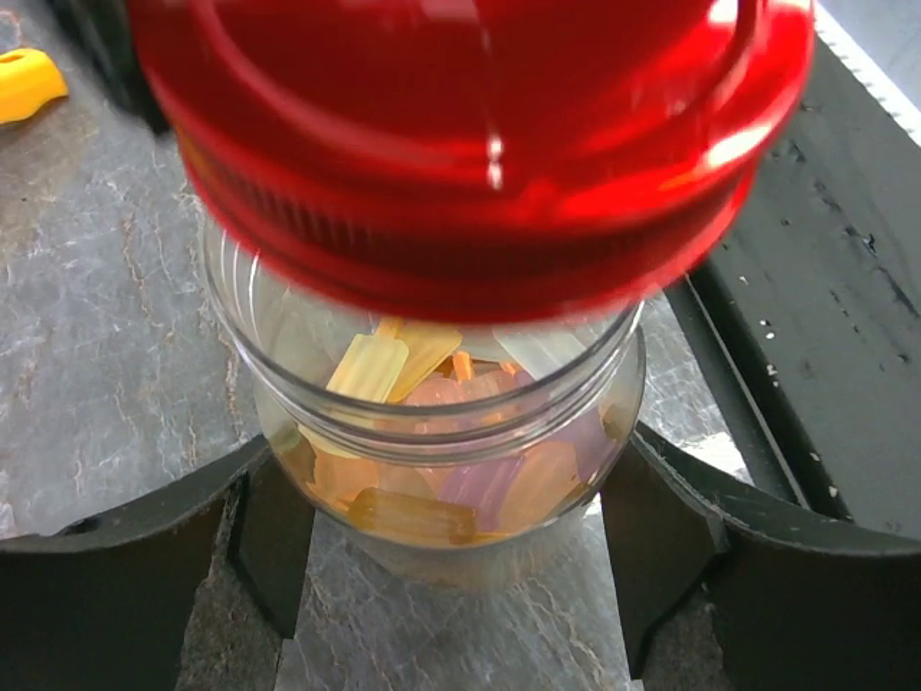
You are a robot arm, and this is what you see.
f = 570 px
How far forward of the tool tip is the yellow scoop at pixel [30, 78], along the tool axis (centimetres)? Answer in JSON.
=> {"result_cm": 18.8}
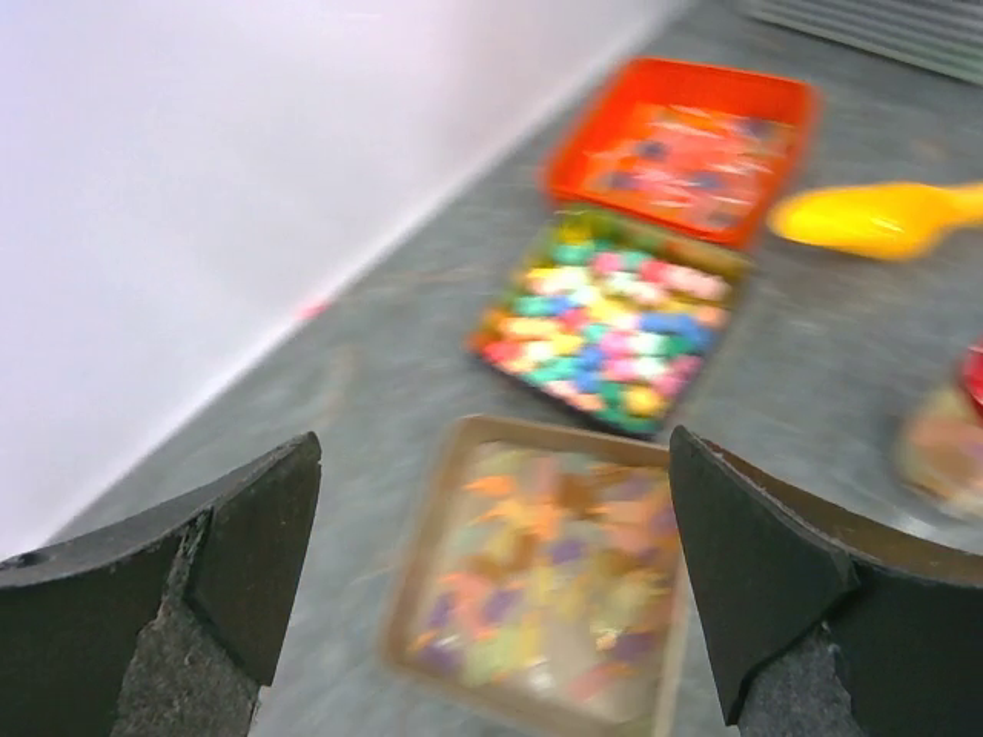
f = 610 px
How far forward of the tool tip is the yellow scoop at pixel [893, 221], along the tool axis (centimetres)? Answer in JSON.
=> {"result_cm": 29.1}
